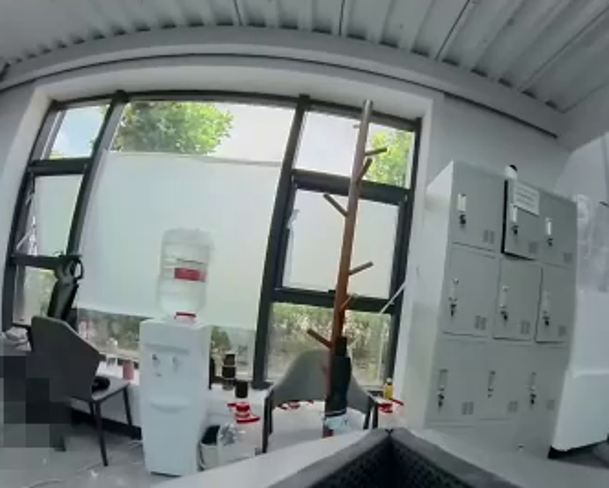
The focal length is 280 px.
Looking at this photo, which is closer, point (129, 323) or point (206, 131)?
point (129, 323)

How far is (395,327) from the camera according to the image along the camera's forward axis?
1806mm

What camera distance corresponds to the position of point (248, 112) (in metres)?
2.266

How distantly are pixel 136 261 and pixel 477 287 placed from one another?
228.2cm

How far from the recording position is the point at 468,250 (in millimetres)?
1190

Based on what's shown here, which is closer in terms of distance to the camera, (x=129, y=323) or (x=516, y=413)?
(x=516, y=413)

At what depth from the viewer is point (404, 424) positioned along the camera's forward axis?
1.220 m

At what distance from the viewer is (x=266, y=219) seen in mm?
2041

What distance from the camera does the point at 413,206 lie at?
1.934m

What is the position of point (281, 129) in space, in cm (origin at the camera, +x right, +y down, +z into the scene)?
(-20.0, -89.4, 221.1)

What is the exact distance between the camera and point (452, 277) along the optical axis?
3.839 feet

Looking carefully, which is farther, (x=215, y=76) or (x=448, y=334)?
(x=215, y=76)

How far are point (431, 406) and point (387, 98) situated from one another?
209.7 centimetres

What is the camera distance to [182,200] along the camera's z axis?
2128mm

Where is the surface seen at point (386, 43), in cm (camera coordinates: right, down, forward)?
(50.1, -150.7, 183.1)

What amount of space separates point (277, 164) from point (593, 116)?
8.162 ft

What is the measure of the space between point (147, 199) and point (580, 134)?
3.456 meters

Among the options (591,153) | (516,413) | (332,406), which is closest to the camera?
(332,406)

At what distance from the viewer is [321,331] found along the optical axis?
1893 mm

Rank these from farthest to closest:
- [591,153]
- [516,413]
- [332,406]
[591,153], [516,413], [332,406]

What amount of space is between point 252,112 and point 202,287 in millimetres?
1484

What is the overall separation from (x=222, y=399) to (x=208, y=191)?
1.429m

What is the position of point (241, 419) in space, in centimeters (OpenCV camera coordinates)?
(-31.9, 75.1, 110.4)
